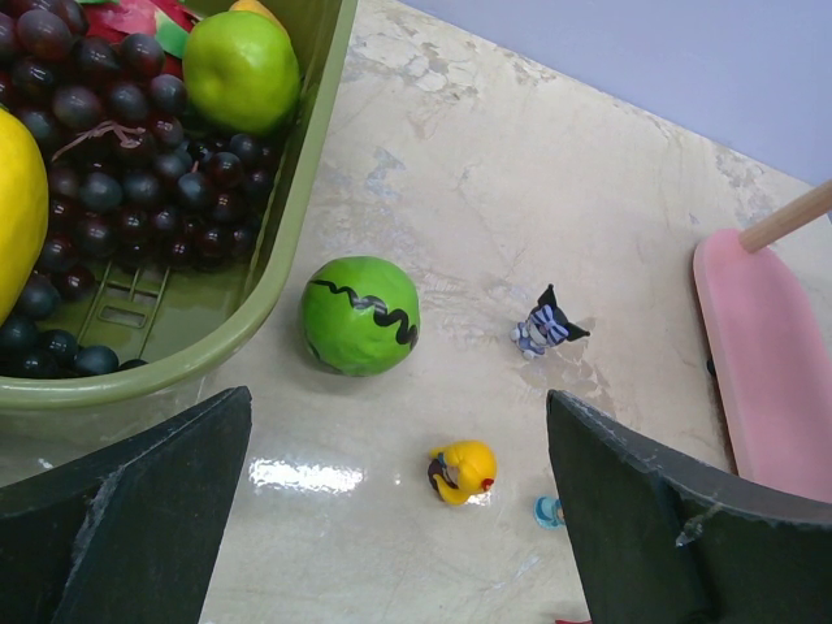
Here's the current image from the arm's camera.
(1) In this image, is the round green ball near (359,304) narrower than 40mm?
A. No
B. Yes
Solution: A
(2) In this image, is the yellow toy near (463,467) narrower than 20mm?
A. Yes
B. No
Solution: B
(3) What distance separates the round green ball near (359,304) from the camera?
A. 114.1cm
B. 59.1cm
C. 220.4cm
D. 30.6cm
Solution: D
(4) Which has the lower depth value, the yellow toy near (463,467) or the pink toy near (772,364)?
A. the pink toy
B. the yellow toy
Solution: B
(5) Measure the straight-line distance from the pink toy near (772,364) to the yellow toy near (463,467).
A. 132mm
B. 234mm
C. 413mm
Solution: C
